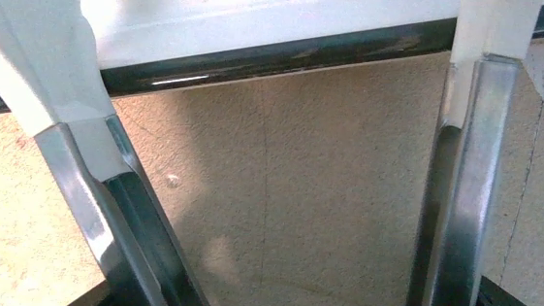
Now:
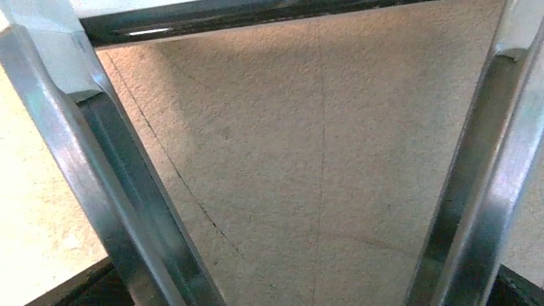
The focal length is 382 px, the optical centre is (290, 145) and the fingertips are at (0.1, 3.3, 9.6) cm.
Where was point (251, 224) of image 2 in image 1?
[199, 269]
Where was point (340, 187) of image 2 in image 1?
[283, 235]
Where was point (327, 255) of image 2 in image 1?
[270, 301]
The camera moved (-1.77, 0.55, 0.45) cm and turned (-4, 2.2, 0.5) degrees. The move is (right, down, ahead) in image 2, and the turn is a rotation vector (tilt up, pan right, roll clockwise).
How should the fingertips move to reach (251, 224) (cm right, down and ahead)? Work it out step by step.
Match in image 1: (199, 269)
Lens distortion: small
With the camera's turn undone = (199, 269) rotated by (4, -2.2, -0.5) degrees = (186, 242)
Disparity in x = 186 − 251 = -65 px
Pixels from centre = 186 − 290 = -104 px
Depth = (focal length × move right − pixels from centre × move ahead) ÷ disparity = (382 × (-1.77) − (-104) × 0.45) ÷ (-65) = (-676.14 − (-46.8)) ÷ (-65) = -629.34 ÷ (-65) = 9.7 cm
Right of the camera = (x − centre x) × depth ÷ focal length = (251 − 290) × 9.7 ÷ 382 = -1.0 cm
Down from the camera = (y − centre y) × depth ÷ focal length = (224 − 145) × 9.7 ÷ 382 = 2.0 cm
From the fingertips = (right, down, depth) − fingertips = (-1.0, 2.0, 9.7) − (0.1, 3.3, 9.6) = (-1.1, -1.3, 0.1) cm
Would closing now pinch that exact spot? maybe
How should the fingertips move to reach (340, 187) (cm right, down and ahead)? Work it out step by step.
Match in image 1: (283, 235)
Lens distortion: small
With the camera's turn undone = (283, 235) rotated by (4, -2.2, -0.5) degrees = (269, 207)
Disparity in x = 269 − 340 = -71 px
Pixels from centre = 269 − 290 = -21 px
Depth = (focal length × move right − pixels from centre × move ahead) ÷ disparity = (382 × (-1.77) − (-21) × 0.45) ÷ (-71) = (-676.14 − (-9.45)) ÷ (-71) = -666.69 ÷ (-71) = 9.4 cm
Right of the camera = (x − centre x) × depth ÷ focal length = (340 − 290) × 9.4 ÷ 382 = 1.2 cm
Down from the camera = (y − centre y) × depth ÷ focal length = (187 − 145) × 9.4 ÷ 382 = 1.0 cm
From the fingertips = (right, down, depth) − fingertips = (1.2, 1.0, 9.4) − (0.1, 3.3, 9.6) = (1.1, -2.3, -0.2) cm
Would closing now pinch that exact spot? no
